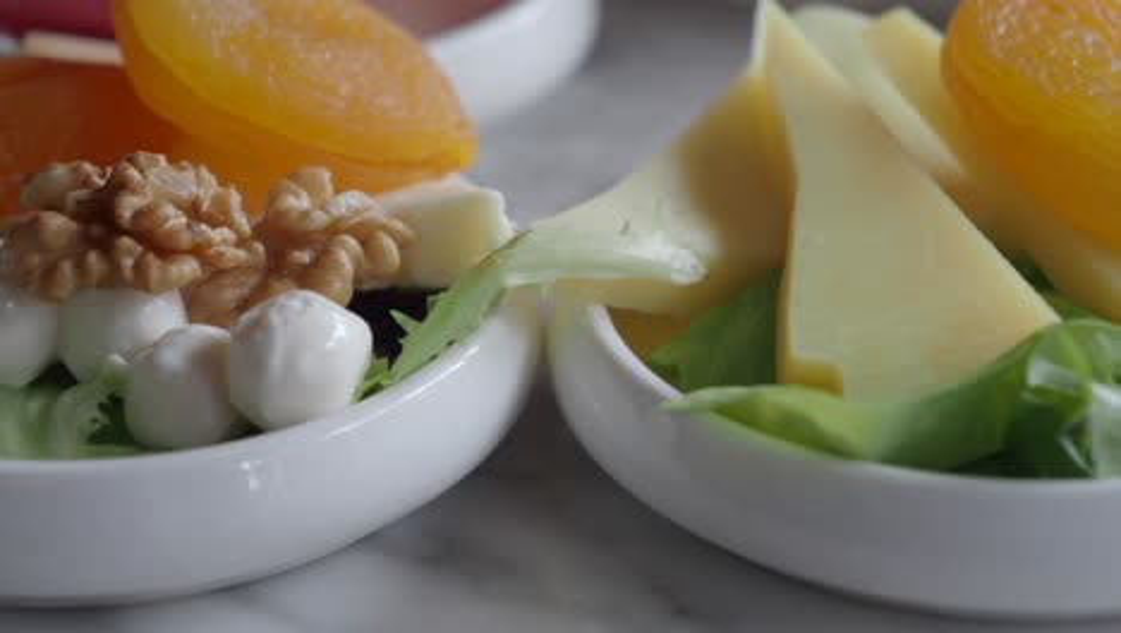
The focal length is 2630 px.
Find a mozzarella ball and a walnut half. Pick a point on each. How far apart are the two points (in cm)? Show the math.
Mozzarella ball: at (295, 360), depth ≈ 29.5 cm
Walnut half: at (307, 250), depth ≈ 32.1 cm
Difference across the image ≈ 1.3 cm
Depth difference = 32.1 - 29.5 = 2.6 cm
Straight-line distance = √(difference across the image² + depth difference²) = √(1.3² + 2.6²) = 2.9 cm
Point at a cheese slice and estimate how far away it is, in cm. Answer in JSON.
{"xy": [446, 228], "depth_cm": 32.7}
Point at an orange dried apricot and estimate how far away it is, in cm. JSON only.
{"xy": [286, 164], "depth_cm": 33.7}
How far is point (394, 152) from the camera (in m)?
0.337
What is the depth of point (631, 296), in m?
0.324
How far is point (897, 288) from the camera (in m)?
0.312
